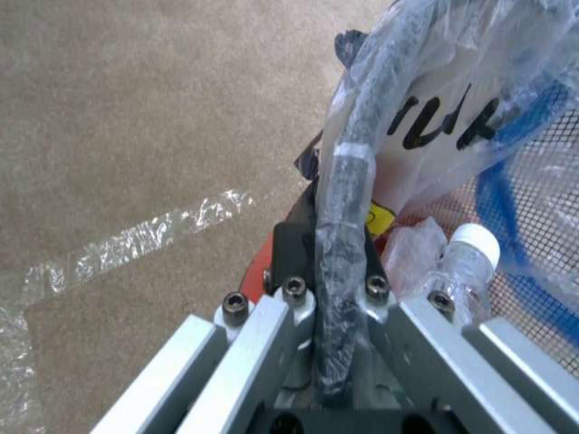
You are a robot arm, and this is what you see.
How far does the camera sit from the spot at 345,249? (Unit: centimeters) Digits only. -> 10.0
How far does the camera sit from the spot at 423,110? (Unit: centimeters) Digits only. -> 14.2
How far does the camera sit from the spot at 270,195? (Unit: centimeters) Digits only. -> 62.7
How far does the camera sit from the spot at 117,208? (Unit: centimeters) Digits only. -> 50.4
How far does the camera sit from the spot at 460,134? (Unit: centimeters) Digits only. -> 15.9
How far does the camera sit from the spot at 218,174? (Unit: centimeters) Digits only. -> 60.4
